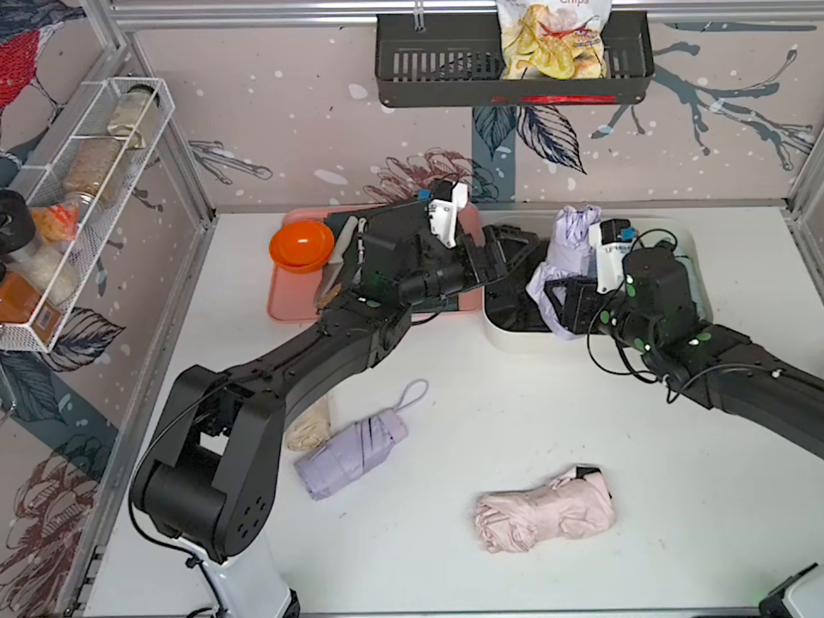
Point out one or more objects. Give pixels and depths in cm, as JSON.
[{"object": "pink folded umbrella", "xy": [580, 502], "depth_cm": 81.4}, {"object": "pink plastic tray", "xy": [295, 213], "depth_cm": 120.9}, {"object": "white wire spice rack", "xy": [67, 206], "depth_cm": 71.4}]
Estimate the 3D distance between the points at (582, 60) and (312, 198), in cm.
62.4
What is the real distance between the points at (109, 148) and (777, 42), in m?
1.029
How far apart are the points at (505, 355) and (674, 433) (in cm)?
27.8
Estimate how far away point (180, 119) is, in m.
1.124
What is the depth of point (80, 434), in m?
0.903
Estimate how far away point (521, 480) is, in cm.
89.7
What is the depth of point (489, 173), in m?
1.231
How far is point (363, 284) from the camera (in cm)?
71.8
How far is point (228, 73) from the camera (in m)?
1.067
